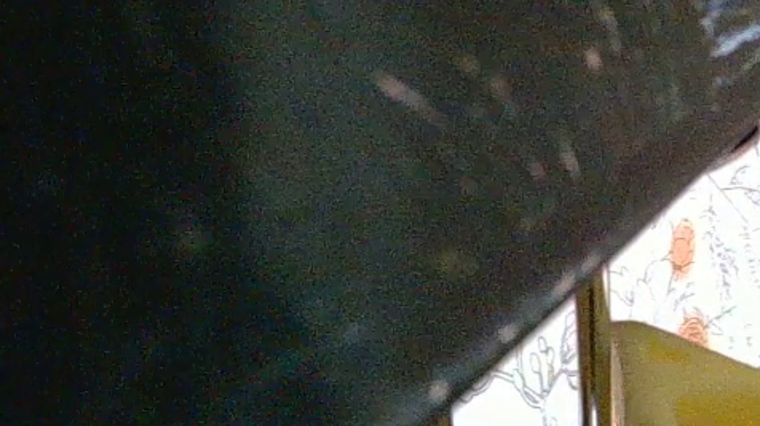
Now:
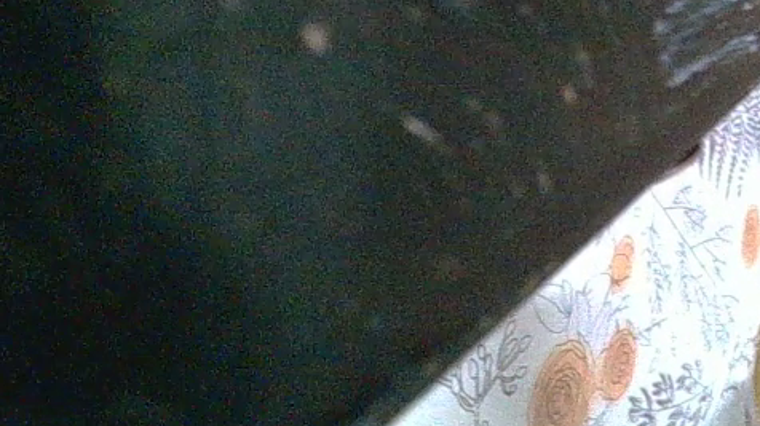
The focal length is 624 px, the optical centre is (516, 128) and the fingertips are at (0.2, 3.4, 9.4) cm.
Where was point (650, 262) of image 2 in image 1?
[713, 246]
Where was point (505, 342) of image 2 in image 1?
[566, 333]
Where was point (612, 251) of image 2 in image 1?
[670, 235]
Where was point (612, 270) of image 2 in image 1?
[673, 255]
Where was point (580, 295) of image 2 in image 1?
[641, 283]
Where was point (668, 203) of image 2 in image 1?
[725, 184]
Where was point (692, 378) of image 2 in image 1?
out of view
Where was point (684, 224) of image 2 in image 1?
[744, 205]
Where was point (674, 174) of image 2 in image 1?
[728, 154]
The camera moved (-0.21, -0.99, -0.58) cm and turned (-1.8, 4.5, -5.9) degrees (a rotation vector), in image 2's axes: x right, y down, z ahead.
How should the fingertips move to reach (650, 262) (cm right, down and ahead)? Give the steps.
In image 1: (713, 246)
Lens distortion: small
With the camera's turn undone = (713, 246) rotated by (1.8, -4.5, 5.9) degrees = (648, 240)
Parallax in y = 240 − 262 = -22 px
Pixels from centre = 240 − 128 = 112 px
Depth = (focal length × move down − pixels from centre × move ahead) ÷ parallax = (624 × (-0.99) − 112 × (-0.58)) ÷ (-22) = (-617.76 − (-64.96)) ÷ (-22) = -552.8 ÷ (-22) = 25.1 cm
Right of the camera = (x − centre x) × depth ÷ focal length = (650 − 516) × 25.1 ÷ 624 = 5.4 cm
Down from the camera = (y − centre y) × depth ÷ focal length = (262 − 128) × 25.1 ÷ 624 = 5.4 cm
From the fingertips = (right, down, depth) − fingertips = (5.4, 5.4, 25.1) − (0.2, 3.4, 9.4) = (5.2, 2.0, 15.7) cm
Between the fingers? no
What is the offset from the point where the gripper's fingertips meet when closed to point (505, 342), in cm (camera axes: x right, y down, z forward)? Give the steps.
In image 1: (566, 333)
Lens distortion: small
With the camera's turn undone = (566, 333) rotated by (1.8, -4.5, 5.9) degrees = (497, 313)
Parallax in y = 313 − 342 = -29 px
Pixels from centre = 313 − 128 = 185 px
Depth = (focal length × move down − pixels from centre × move ahead) ÷ parallax = (624 × (-0.99) − 185 × (-0.58)) ÷ (-29) = (-617.76 − (-107.3)) ÷ (-29) = -510.46 ÷ (-29) = 17.6 cm
Right of the camera = (x − centre x) × depth ÷ focal length = (505 − 516) × 17.6 ÷ 624 = -0.3 cm
Down from the camera = (y − centre y) × depth ÷ focal length = (342 − 128) × 17.6 ÷ 624 = 6.0 cm
From the fingertips = (right, down, depth) − fingertips = (-0.3, 6.0, 17.6) − (0.2, 3.4, 9.4) = (-0.5, 2.6, 8.2) cm
Between the fingers? no
